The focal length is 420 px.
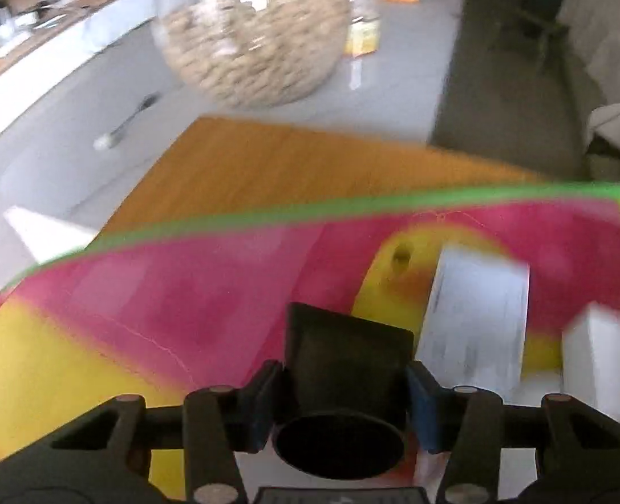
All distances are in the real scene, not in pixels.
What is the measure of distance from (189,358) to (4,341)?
0.412 ft

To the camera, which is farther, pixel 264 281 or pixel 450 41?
pixel 450 41

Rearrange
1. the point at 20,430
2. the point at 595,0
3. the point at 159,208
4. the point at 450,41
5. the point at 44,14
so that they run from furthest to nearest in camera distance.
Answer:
the point at 44,14 → the point at 595,0 → the point at 450,41 → the point at 159,208 → the point at 20,430

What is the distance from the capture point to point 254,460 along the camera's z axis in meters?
0.159

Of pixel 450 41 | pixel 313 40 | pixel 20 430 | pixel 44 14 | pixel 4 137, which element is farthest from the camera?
pixel 44 14

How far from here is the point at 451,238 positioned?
0.230 meters

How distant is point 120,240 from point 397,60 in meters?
0.563

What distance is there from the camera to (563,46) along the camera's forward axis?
127.6cm

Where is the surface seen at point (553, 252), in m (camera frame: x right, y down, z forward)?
(0.141, -0.001, 0.219)

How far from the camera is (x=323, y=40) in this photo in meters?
0.490

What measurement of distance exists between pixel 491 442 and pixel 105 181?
0.523 meters

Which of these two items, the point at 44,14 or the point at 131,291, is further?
the point at 44,14

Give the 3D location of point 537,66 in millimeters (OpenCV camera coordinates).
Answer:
(885, -752, 1407)

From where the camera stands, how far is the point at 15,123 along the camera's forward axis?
1454 mm

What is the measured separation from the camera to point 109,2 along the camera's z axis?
1.677m

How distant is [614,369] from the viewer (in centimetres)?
14.4

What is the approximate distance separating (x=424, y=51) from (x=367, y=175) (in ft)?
1.708

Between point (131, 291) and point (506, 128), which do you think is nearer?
point (131, 291)

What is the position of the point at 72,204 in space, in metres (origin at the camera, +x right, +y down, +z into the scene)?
(-0.294, -0.060, 0.466)

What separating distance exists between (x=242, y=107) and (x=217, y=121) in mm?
215

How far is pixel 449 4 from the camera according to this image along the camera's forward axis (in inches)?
33.53

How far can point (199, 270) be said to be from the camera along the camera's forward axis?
0.730 feet

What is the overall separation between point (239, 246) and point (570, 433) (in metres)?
0.194
